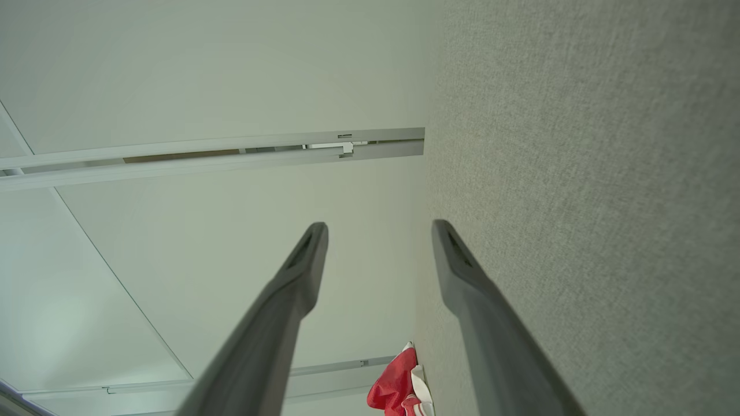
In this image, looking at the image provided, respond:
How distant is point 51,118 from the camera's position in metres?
0.64

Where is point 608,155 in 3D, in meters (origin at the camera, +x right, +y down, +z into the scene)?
(0.107, -0.023, 0.124)

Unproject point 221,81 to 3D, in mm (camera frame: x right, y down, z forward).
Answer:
(-333, -285, 637)

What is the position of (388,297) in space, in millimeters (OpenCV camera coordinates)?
(71, 331, 1052)

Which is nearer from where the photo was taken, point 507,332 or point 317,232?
point 507,332

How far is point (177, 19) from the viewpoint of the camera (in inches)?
22.30

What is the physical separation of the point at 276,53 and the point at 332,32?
5.09 inches

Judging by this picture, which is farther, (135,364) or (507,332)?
(135,364)

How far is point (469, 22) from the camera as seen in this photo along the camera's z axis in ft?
0.79

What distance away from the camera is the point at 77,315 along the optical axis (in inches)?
35.89

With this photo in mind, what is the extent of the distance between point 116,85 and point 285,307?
2.706ft

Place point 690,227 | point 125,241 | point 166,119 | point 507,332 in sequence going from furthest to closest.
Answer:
point 125,241 → point 166,119 → point 690,227 → point 507,332

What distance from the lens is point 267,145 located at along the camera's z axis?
2.390 feet

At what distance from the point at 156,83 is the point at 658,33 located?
0.81 m

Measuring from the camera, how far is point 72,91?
0.61m

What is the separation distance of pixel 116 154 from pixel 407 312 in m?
1.03

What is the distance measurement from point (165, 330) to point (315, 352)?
57.1 centimetres

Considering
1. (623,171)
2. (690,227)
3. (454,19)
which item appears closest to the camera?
(690,227)

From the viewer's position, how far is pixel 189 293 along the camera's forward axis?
94.2 cm

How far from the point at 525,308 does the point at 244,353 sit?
0.19 m

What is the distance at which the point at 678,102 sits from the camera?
0.10 m

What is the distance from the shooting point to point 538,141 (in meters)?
0.17

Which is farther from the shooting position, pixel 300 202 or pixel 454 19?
pixel 300 202
